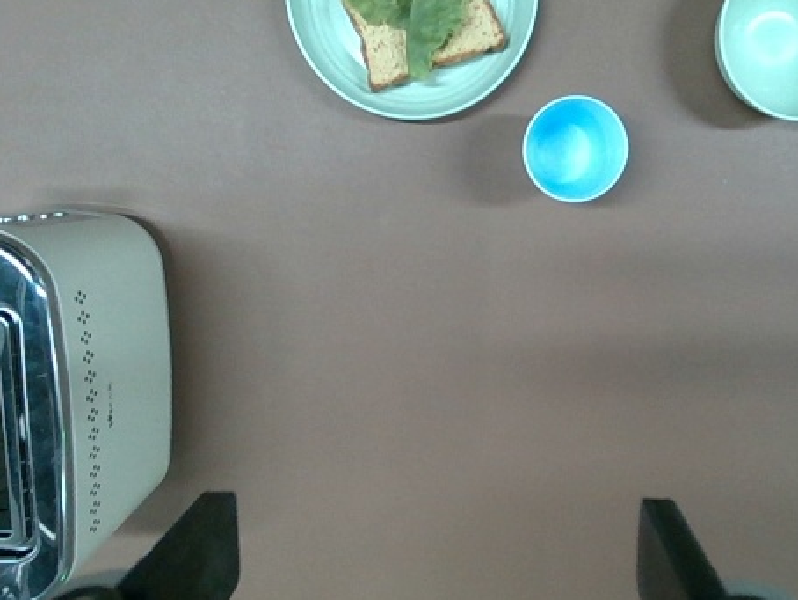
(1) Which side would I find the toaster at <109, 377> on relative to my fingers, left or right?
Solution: Left.
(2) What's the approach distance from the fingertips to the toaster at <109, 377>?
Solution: About 30.6 centimeters along the axis.
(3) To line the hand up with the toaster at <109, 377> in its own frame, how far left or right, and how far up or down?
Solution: It's 25.0 centimeters to the left and 3.5 centimeters down in the gripper's frame.
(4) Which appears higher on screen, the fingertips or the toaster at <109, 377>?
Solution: The toaster at <109, 377> is higher in the photo.
